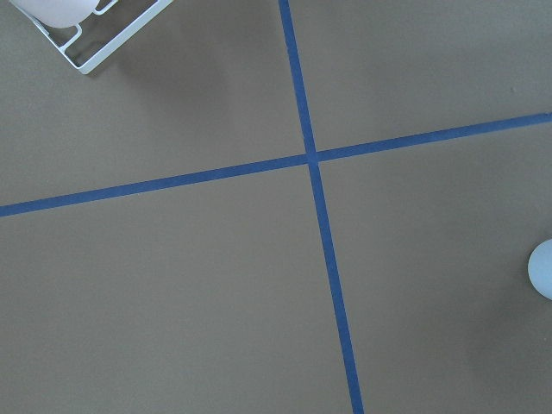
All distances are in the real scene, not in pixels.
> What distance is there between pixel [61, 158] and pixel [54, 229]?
about 2.7 in
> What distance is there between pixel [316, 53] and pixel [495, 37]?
about 7.0 in
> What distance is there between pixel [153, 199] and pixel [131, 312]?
about 4.3 in
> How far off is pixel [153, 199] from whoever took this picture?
about 15.2 in
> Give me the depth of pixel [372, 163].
about 15.2 in
